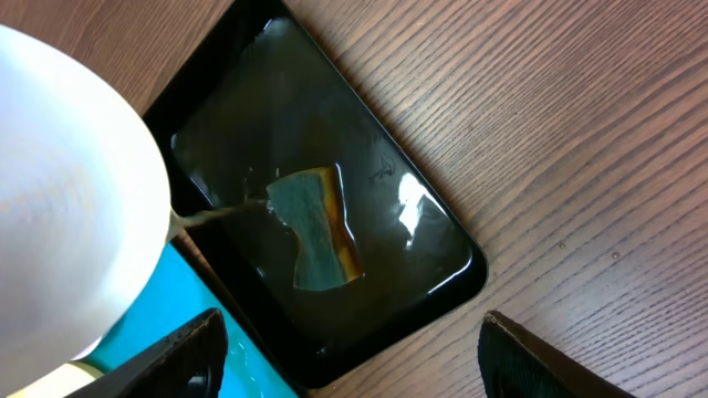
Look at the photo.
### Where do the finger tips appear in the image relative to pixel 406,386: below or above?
above

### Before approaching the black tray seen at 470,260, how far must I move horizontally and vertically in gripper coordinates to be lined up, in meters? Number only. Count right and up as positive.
+0.088, -0.082

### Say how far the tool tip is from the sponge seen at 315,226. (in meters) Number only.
0.190

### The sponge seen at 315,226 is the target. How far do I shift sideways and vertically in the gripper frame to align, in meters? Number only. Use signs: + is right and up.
-0.029, -0.066

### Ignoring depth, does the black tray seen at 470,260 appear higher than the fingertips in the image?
yes

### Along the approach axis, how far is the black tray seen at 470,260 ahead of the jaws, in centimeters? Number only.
15.3

